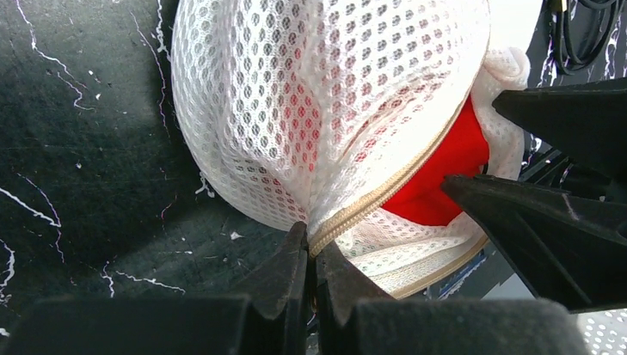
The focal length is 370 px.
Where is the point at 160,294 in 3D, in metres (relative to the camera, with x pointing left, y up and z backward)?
(0.077, -0.059, -0.186)

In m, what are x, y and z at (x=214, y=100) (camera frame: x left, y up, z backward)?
(0.034, 0.027, -0.130)

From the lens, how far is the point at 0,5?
0.127 metres

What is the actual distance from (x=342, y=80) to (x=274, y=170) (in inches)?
1.47

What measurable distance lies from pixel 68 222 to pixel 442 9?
0.164 meters

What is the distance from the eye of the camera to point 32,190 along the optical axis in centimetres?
14.5

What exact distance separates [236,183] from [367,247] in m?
0.065

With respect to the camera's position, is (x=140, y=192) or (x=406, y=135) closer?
(x=406, y=135)

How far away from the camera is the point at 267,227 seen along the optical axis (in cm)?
21.3

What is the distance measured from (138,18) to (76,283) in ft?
0.383

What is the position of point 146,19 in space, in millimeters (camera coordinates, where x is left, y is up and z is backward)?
(68, 64, -152)

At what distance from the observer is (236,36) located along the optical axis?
120 millimetres

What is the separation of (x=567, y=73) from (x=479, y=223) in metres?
0.279

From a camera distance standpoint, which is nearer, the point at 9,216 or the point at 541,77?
the point at 9,216

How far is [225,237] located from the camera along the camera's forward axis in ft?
0.655

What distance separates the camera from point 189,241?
189mm

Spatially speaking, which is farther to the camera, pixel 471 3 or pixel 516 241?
pixel 516 241

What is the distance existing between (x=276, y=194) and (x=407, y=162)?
5.1cm

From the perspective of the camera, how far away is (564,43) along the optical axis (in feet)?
1.129

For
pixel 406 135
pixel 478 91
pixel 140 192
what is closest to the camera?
pixel 406 135

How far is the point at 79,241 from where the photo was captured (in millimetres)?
159

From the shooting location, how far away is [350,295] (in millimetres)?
78

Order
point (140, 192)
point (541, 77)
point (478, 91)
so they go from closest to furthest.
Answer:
1. point (140, 192)
2. point (478, 91)
3. point (541, 77)
